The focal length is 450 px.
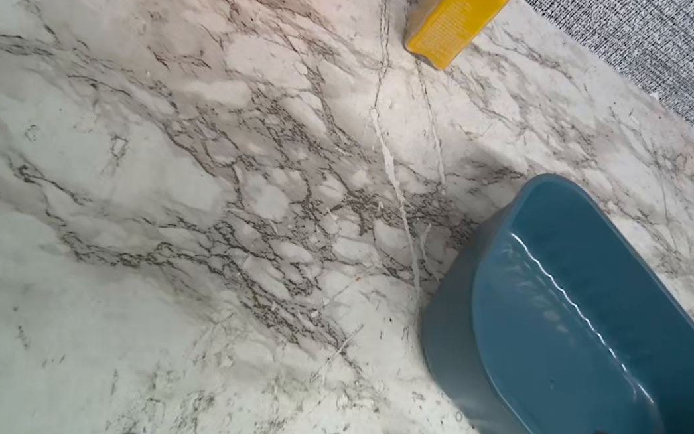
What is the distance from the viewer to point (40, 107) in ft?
0.720

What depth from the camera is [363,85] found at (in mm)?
327

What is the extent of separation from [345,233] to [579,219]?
0.554 ft

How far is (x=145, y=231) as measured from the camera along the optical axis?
22.5cm

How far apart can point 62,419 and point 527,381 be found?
0.878 feet

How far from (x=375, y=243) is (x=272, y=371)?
0.322 ft

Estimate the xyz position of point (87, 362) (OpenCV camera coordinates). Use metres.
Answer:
(-0.112, 0.059, 0.197)

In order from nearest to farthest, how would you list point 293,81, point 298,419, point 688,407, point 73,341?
point 73,341 → point 298,419 → point 293,81 → point 688,407

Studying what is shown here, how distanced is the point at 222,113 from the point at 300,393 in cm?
15.5

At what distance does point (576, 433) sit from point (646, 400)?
9.0 cm

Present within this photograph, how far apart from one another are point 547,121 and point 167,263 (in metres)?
0.363

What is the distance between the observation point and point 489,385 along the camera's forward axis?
0.217 m

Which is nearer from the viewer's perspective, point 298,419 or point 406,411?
point 298,419

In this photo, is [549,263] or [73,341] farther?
[549,263]

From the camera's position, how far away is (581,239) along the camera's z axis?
1.054 ft

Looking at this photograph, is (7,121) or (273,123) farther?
(273,123)

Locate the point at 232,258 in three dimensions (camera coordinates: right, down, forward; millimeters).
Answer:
(-61, 21, 241)

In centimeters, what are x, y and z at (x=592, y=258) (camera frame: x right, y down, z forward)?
(18.0, 2.8, 32.5)

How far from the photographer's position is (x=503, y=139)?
38.4cm

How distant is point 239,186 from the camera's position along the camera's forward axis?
0.839 feet

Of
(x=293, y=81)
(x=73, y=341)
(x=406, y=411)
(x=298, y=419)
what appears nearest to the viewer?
(x=73, y=341)

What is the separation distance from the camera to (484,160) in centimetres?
36.4

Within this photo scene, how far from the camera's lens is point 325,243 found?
271 mm
